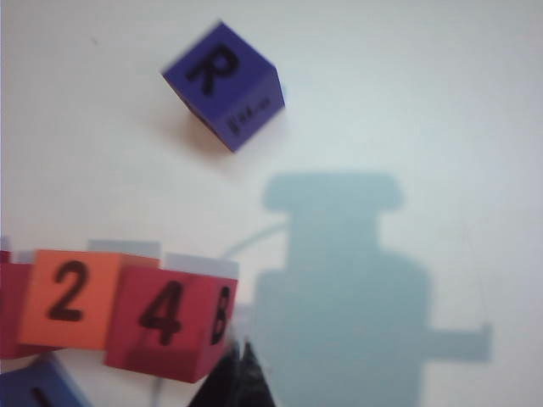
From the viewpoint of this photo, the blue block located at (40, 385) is 8.9 inches away.
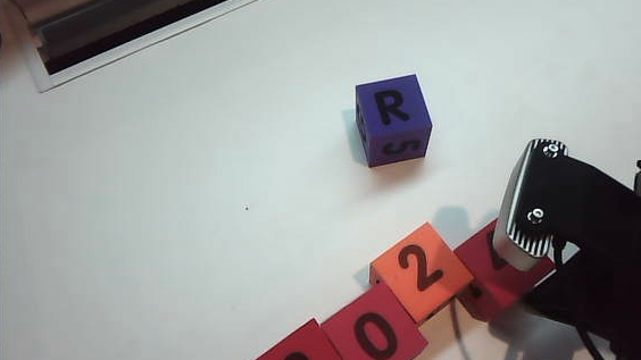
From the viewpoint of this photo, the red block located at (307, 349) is 12.9 inches away.
